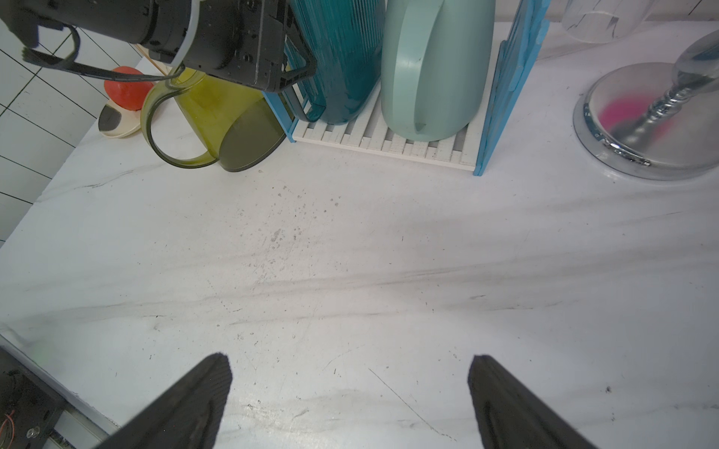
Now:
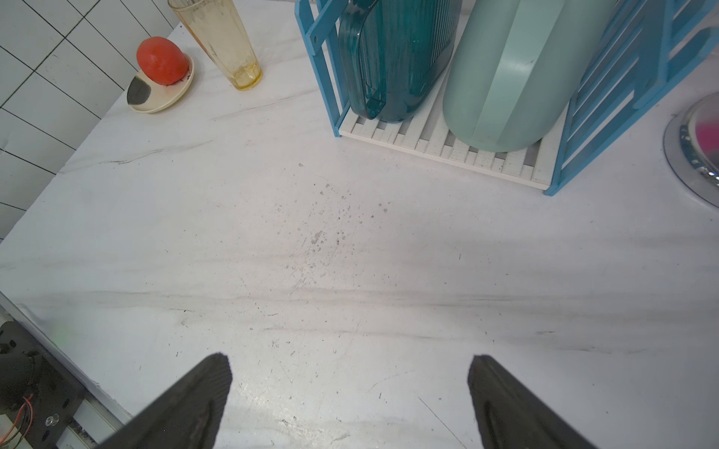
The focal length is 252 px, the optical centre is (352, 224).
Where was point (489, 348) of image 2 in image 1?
[430, 317]
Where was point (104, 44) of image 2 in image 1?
[73, 78]
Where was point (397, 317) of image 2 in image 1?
[348, 299]
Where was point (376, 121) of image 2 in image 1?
[325, 125]
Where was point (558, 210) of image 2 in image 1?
[486, 188]
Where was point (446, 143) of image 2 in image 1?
[386, 138]
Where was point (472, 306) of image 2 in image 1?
[414, 281]
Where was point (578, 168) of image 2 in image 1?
[490, 147]
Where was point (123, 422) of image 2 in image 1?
[105, 428]
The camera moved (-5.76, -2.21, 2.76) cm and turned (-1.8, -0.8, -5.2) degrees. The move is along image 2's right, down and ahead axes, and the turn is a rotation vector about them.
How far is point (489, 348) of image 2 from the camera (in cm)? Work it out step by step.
Match in image 1: (430, 317)
Lens distortion: small, but non-square pixels can throw off triangulation
Depth by eye ≈ 25.4 cm
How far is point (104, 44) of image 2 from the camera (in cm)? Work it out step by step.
Match in image 1: (73, 78)
Lens distortion: small, but non-square pixels can throw off triangulation
Depth by eye ≈ 49.6 cm
